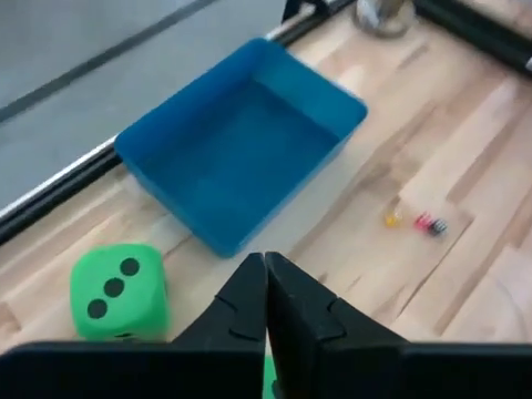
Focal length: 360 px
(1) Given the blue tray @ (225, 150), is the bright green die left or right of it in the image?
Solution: Left
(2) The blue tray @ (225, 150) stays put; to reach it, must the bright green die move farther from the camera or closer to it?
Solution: Farther
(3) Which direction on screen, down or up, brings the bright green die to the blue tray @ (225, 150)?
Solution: Up
